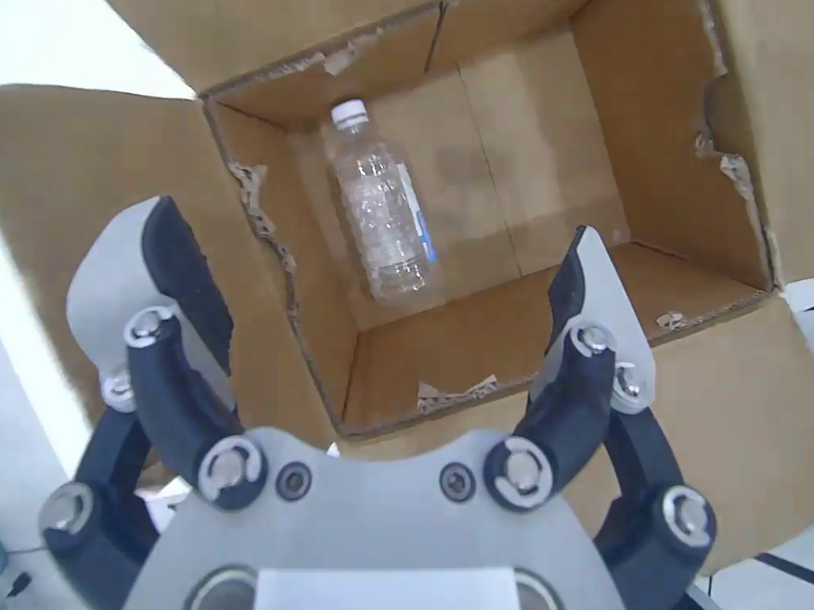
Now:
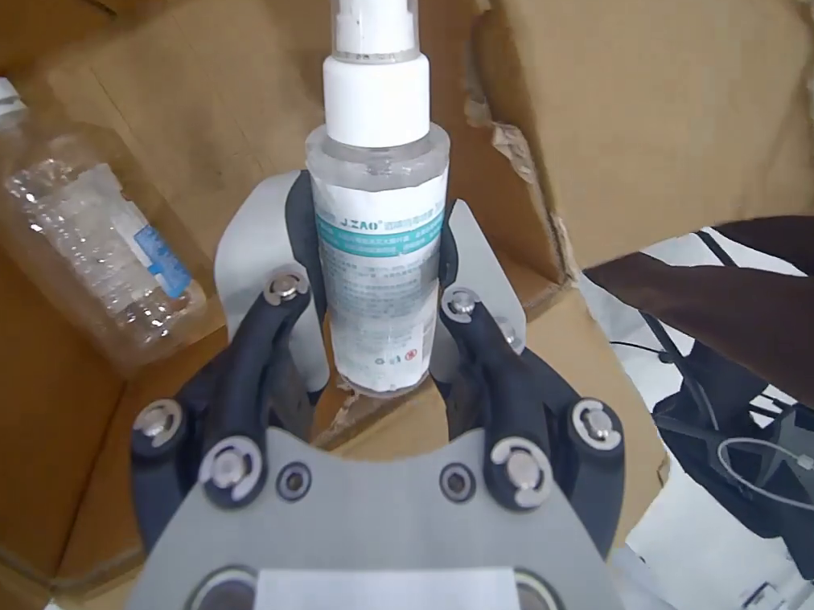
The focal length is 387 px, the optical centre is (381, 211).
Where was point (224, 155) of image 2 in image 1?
[471, 173]
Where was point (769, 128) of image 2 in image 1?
out of view
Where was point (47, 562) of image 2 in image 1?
[336, 411]
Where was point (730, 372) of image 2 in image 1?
out of view
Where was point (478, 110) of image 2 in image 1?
[705, 145]
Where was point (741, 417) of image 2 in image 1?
out of view
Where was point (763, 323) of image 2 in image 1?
out of view
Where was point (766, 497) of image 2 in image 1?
out of view
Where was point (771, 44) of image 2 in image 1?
out of view
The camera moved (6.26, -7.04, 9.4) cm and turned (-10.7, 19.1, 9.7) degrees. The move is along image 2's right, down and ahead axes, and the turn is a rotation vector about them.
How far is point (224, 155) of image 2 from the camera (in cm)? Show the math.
Same point in image 1: (471, 173)
Lens distortion: small
With the camera's turn undone = (471, 173) rotated by (10.7, -19.1, -9.7) degrees = (327, 95)
Disparity in x = 327 - 224 = 103 px
Pixels from centre = 327 - 381 = -54 px
Depth = (focal length × move right - pixels from centre × move ahead) / disparity = (387 × 6.26 - (-54) × 9.4) / 103 = (2422.62 - (-507.6)) / 103 = 2930.22 / 103 = 28.4 cm
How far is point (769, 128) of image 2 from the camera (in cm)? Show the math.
Same point in image 1: out of view, so can't triangulate
Estimated depth ≈ 16.3 cm
